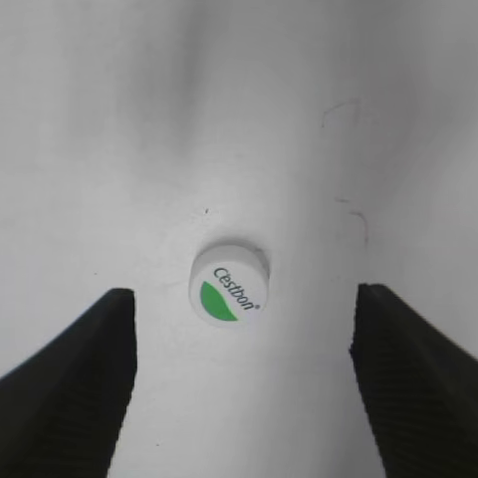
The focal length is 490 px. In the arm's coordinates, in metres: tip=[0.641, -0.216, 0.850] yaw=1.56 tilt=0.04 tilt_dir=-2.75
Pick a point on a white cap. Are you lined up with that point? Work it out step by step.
White cap: pixel (229, 276)
Going straight down, the gripper lands at: (247, 217)
Error right in the image ≈ -0.007 m
Error up in the image ≈ -0.017 m
Image right, in the arm's axes = (cos(yaw), sin(yaw)) = (cos(1.56), sin(1.56)) = (0.011, 1.000)
Image up, in the arm's axes = (-sin(yaw), cos(yaw)) = (-1.000, 0.011)
Move = error right · image right + error up · image up = -0.007 · (0.011, 1.000) + (-0.017) · (-1.000, 0.011) = (0.017, -0.007) m
Target = tip + move = (0.641, -0.216) + (0.017, -0.007) = (0.658, -0.223) m
Length of the move = √(0.017² + (-0.007)²) = 0.018 m
Lined up (within 0.02 m)? 0.018 < 0.02, so yes
